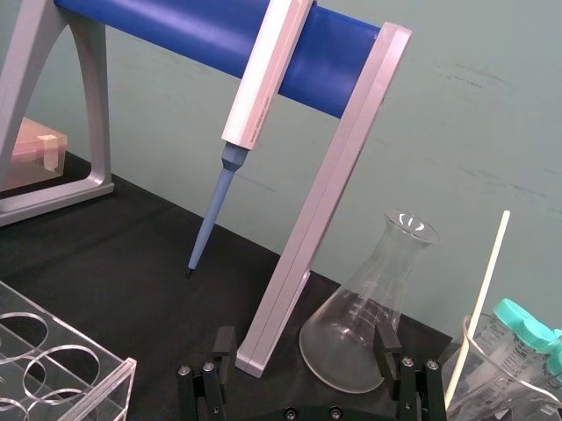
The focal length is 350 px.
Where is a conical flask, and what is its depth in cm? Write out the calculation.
Position in the image: (338, 333)
Edges: (330, 385), (398, 210)
Size in the image = sqrt((398 - 330)**2 + (385 - 210)**2) = 188 px
True size ~ 15.5 cm
Depth = focal length * true size / size in the image = 350 * 15.5 / 188 = 28.9 cm
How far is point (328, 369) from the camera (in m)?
0.28
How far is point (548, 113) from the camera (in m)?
0.51
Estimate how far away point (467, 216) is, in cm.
59.7
